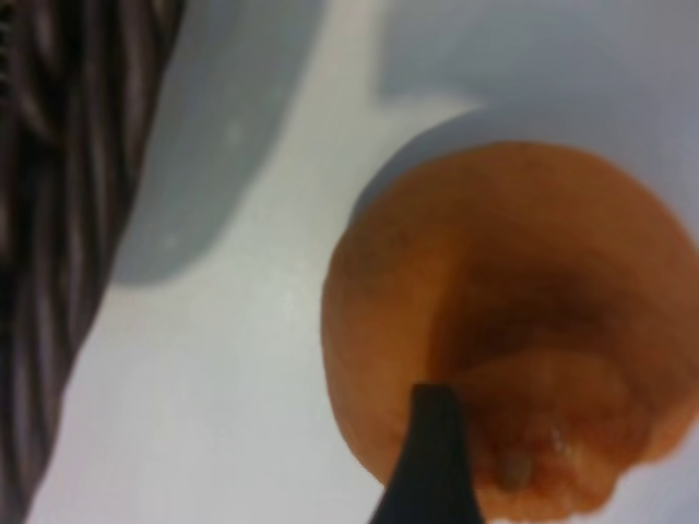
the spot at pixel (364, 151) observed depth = 11.3 cm.
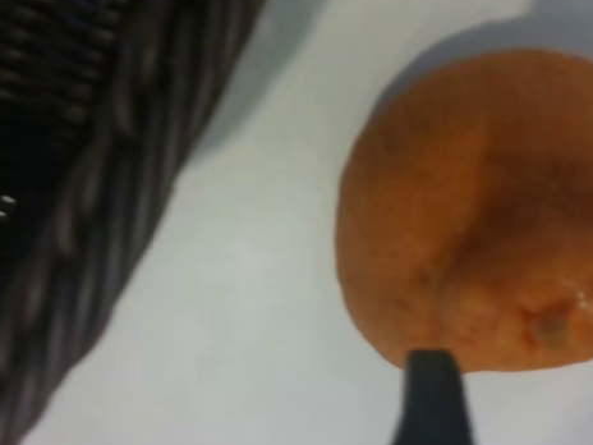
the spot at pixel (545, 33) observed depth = 14.8 cm.
